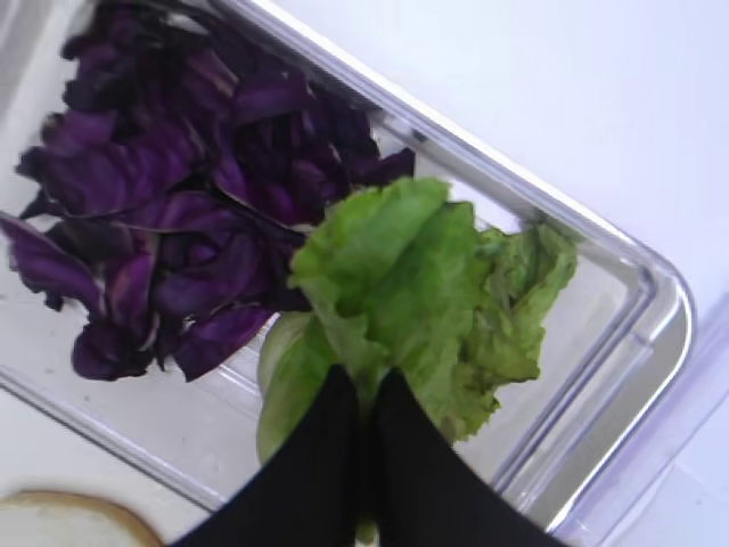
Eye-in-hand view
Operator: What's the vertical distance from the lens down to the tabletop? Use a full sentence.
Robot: The lens's height over the tabletop is 0.201 m.
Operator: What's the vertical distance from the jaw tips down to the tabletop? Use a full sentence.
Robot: The tool tip's height over the tabletop is 0.091 m.
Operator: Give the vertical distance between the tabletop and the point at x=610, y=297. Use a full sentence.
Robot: Relative to the tabletop, the height of the point at x=610, y=297 is 0.000 m.
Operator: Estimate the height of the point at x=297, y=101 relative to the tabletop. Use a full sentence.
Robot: Measured up from the tabletop, the point at x=297, y=101 is at 0.021 m.
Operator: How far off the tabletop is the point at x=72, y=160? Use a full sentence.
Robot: Measured up from the tabletop, the point at x=72, y=160 is at 0.023 m.
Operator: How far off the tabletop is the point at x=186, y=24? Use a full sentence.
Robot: The point at x=186, y=24 is 0.020 m above the tabletop.
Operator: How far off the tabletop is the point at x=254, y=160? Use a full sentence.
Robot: Measured up from the tabletop, the point at x=254, y=160 is at 0.023 m.
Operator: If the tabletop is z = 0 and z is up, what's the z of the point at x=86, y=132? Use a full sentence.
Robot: The point at x=86, y=132 is 0.020 m above the tabletop.
